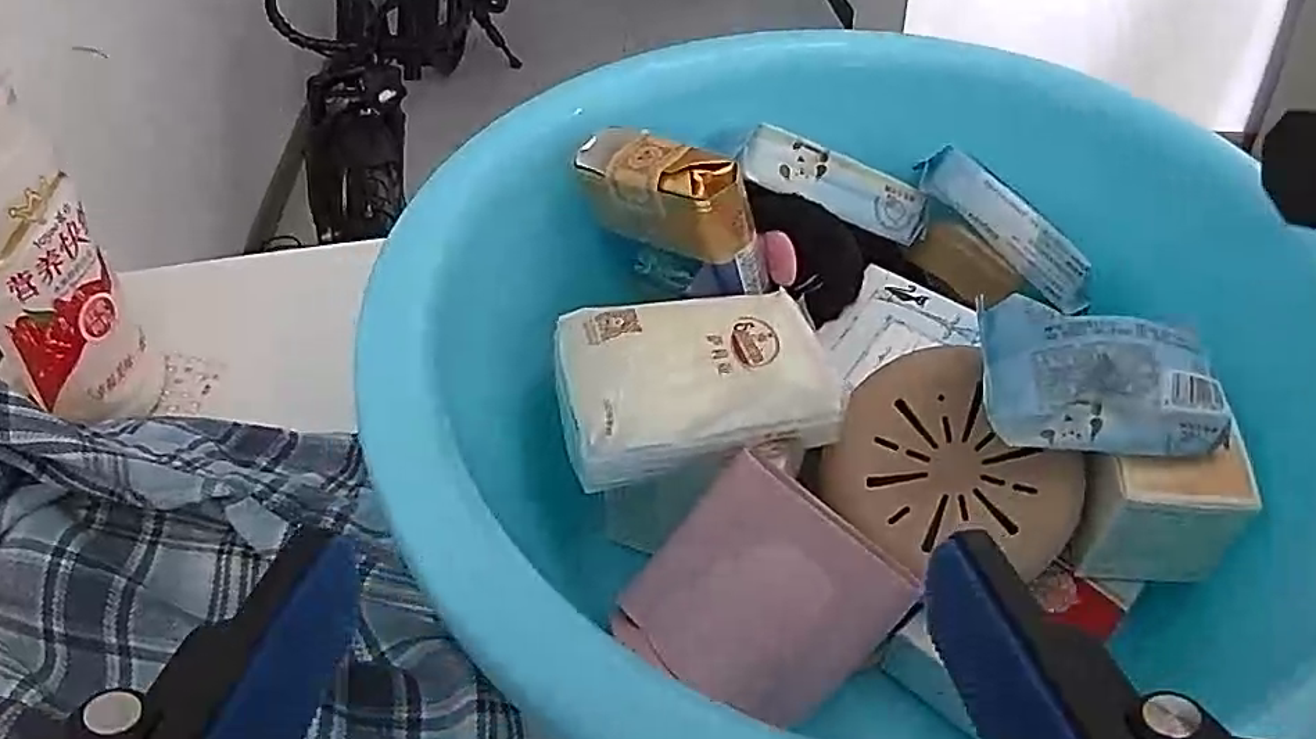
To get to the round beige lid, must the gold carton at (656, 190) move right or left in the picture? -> right
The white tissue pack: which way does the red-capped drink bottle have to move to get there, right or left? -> right
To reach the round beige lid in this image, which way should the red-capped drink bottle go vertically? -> down
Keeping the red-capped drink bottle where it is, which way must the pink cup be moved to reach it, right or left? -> left
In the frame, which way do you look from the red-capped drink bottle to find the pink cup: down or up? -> down
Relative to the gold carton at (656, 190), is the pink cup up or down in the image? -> down
